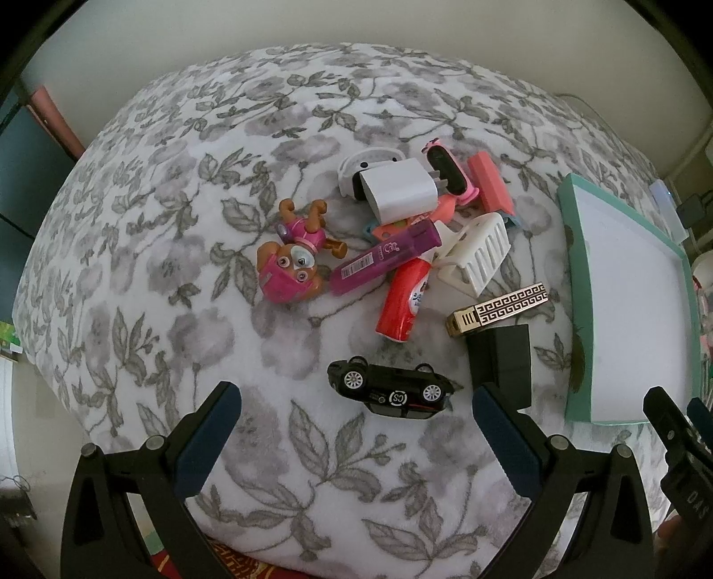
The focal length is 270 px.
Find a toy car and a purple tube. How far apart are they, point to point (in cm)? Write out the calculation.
Toy car: pixel (419, 393), depth ≈ 14.1 cm
Purple tube: pixel (419, 238), depth ≈ 14.8 cm
Gap across the image ≈ 8.6 cm
Depth gap = 14.8 − 14.1 = 0.7 cm
Total distance = √(gap across the image² + depth gap²) = √(8.6² + 0.7²) = 8.6 cm
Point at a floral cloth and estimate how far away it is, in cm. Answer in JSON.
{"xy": [139, 306], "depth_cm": 19.6}
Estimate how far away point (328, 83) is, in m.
0.274
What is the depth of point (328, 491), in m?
0.153
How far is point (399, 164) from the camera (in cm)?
17.2
